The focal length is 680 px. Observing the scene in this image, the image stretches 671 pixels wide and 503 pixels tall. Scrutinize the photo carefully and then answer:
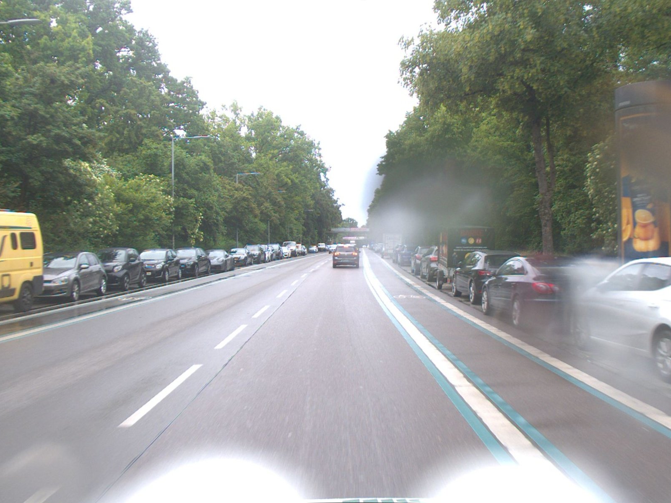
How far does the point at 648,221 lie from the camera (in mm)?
14722

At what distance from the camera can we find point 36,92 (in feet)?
86.7

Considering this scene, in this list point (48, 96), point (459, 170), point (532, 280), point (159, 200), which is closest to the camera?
point (532, 280)

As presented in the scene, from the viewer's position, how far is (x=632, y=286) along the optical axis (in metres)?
9.22

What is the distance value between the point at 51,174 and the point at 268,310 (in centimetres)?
1519

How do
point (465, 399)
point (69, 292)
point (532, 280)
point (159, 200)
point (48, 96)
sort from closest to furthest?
point (465, 399), point (532, 280), point (69, 292), point (48, 96), point (159, 200)

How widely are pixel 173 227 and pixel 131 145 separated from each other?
957cm

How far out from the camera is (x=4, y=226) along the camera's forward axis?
16632 millimetres

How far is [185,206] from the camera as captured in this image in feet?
145

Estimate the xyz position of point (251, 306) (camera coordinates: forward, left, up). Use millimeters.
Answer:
(17781, 2191, -1356)

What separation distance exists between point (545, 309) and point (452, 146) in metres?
35.1

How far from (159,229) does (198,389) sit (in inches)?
1303

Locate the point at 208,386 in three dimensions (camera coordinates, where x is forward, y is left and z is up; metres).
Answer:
(7.59, 1.41, -1.43)

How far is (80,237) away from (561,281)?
26.3 m

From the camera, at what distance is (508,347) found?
10.3 metres

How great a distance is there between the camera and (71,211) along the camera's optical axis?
28.8 metres

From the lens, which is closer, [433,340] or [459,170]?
[433,340]

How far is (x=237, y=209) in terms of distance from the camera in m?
63.7

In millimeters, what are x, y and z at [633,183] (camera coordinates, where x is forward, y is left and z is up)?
(14968, -6688, 1457)

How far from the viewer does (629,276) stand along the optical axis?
9157mm

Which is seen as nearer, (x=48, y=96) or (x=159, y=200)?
(x=48, y=96)

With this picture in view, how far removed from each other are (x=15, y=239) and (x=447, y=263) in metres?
13.8

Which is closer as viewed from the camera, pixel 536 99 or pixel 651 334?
pixel 651 334
